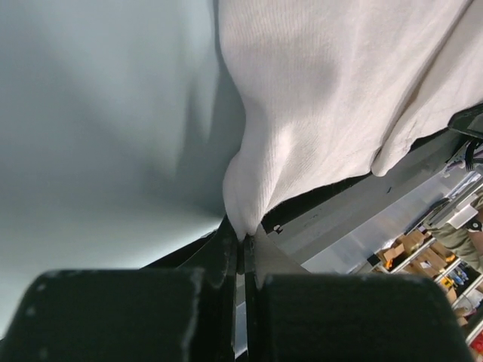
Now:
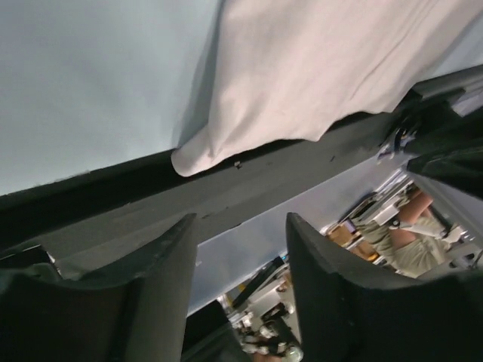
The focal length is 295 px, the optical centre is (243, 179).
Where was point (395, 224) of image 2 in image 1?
[475, 226]
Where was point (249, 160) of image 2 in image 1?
[291, 220]
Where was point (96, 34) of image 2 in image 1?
[87, 180]
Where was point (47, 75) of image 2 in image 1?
[45, 228]
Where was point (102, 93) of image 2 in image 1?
[109, 222]
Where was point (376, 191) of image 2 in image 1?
[448, 197]
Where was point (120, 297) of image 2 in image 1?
on the gripper
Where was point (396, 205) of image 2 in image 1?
[474, 204]
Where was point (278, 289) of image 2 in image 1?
hidden
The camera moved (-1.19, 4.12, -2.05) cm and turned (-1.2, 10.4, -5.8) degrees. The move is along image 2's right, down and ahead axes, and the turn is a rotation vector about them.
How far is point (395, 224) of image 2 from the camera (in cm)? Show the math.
In image 1: (475, 226)
Lens distortion: small
With the camera's turn undone = (475, 226) rotated by (1.2, -10.4, 5.8) degrees = (393, 233)
Parallax in y = 233 − 224 = 9 px, too small to triangulate
Depth by eye ≈ 141.0 cm
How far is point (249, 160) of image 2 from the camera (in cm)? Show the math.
In image 1: (291, 220)
Lens distortion: small
With the camera's turn undone = (291, 220) rotated by (1.2, -10.4, 5.8) degrees = (233, 215)
Parallax in y = 215 − 160 = 55 px
Pixels from centre = 215 − 179 = 36 px
Depth = (focal length × move down − pixels from centre × move ahead) ÷ parallax = (295 × 4.12 − 36 × (-2.05)) ÷ 55 = (1215.4 − (-73.8)) ÷ 55 = 1289.2 ÷ 55 = 23.4 cm
